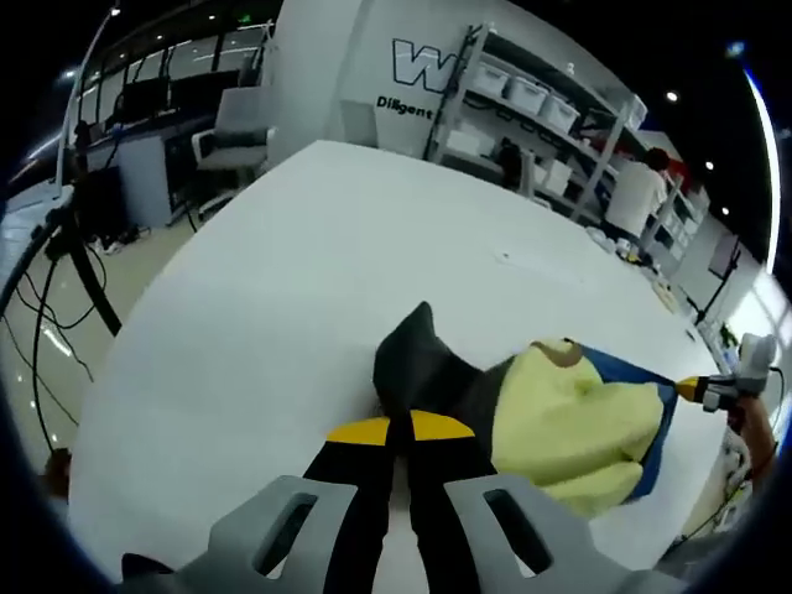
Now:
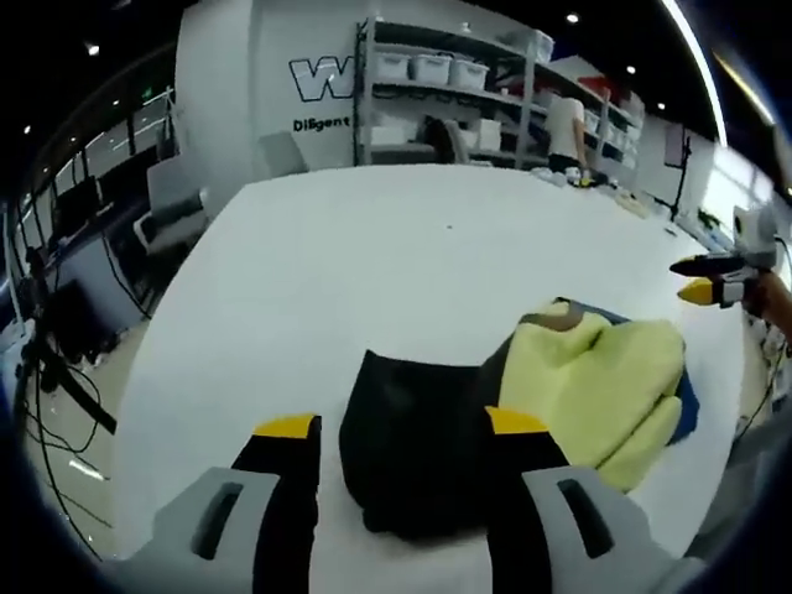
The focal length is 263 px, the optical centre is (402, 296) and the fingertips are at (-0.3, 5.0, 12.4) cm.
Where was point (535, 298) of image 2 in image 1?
[548, 333]
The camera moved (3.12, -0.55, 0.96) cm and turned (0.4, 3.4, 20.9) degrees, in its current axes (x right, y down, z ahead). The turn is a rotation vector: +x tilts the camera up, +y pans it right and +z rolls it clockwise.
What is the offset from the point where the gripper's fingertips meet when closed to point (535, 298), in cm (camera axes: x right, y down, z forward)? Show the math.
In image 1: (548, 333)
Lens distortion: too large to triangulate
Depth ≈ 29.8 cm
Right of the camera ≈ 16.6 cm
Down from the camera ≈ 0.2 cm
From the fingertips = (right, down, depth) - fingertips = (16.6, 0.2, 29.8) - (-0.3, 5.0, 12.4) = (16.9, -4.8, 17.4) cm
Would closing now pinch that exact spot? no
